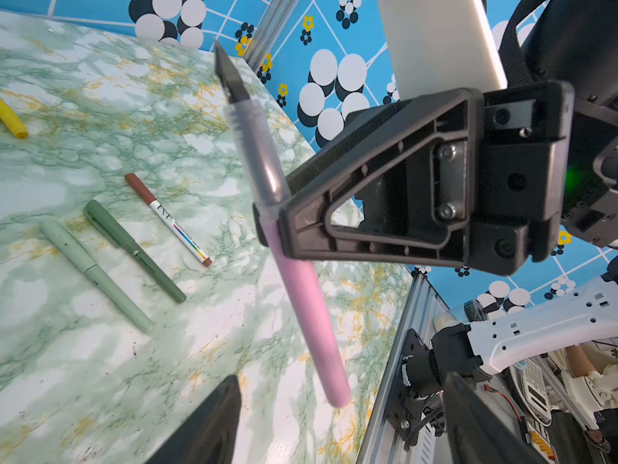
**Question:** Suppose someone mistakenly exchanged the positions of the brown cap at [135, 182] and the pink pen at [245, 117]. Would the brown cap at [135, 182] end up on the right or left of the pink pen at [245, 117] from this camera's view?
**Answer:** Right

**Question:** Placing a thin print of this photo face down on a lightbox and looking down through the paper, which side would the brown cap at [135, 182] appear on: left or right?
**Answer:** Right

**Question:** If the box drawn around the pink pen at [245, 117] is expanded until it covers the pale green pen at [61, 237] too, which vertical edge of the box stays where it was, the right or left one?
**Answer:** Right

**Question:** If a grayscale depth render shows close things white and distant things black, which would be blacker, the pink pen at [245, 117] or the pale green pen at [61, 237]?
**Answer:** The pale green pen

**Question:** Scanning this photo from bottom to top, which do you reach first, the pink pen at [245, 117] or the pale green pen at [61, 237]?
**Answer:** The pale green pen

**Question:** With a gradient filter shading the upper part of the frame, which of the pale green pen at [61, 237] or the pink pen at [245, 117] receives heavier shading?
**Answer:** The pink pen

